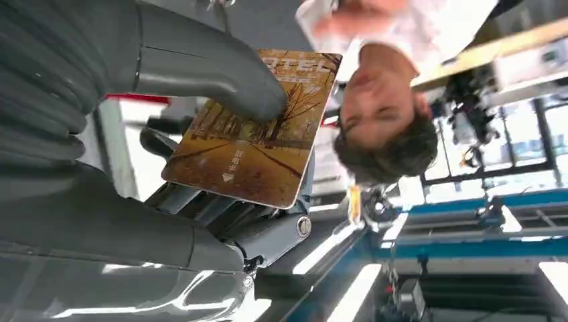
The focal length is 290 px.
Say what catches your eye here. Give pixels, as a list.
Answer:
- card (251, 128)

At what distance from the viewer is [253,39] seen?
2668 millimetres

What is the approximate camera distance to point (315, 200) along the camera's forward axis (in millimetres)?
7327

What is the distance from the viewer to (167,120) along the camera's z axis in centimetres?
118.6
